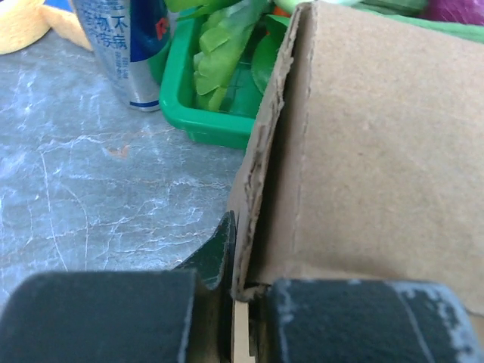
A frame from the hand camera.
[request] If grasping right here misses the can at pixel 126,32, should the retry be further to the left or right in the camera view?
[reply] left
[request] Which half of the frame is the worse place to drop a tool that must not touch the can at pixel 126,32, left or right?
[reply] left
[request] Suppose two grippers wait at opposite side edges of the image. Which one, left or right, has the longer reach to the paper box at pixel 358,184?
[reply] left
